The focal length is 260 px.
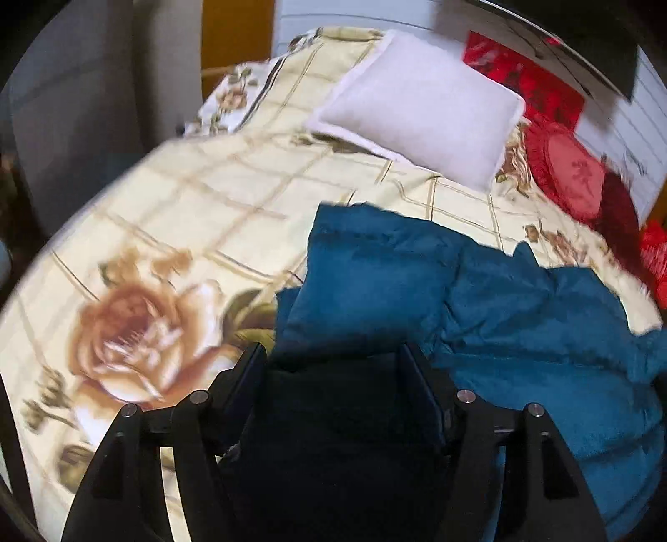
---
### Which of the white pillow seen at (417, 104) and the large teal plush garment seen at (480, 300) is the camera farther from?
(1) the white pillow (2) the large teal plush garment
1

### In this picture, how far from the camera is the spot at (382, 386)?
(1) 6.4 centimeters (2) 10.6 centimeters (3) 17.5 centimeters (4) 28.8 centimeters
2

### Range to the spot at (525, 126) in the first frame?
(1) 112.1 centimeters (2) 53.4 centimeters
2

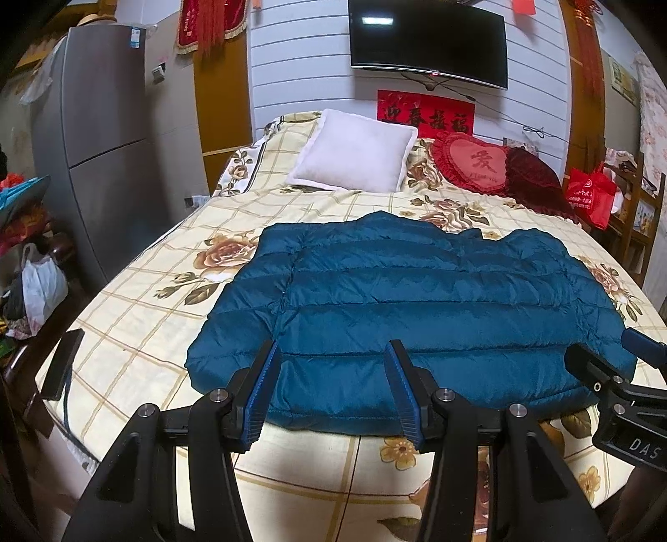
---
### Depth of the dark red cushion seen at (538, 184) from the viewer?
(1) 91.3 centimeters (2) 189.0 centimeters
1

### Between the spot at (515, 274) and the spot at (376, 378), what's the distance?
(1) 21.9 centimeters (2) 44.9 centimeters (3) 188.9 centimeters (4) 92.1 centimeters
1

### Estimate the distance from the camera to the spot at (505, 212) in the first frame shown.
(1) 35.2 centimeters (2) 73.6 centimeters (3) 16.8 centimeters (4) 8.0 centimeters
1

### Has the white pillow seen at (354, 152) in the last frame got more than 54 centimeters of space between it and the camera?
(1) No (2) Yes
2

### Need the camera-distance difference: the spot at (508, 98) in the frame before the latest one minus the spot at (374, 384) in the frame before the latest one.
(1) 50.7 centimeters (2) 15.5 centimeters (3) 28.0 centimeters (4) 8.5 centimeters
3

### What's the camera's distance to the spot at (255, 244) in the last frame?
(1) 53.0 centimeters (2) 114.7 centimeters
1

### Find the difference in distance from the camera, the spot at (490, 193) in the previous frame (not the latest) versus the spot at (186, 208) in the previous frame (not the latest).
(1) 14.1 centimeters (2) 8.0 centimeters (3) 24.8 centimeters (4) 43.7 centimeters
1

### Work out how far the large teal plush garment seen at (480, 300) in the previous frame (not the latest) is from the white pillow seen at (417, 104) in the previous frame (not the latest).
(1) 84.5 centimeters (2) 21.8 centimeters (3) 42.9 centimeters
3

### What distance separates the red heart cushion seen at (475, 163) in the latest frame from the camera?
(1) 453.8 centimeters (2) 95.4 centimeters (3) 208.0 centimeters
2

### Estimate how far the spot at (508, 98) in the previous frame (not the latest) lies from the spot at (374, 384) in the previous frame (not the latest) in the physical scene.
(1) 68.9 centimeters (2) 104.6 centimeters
1

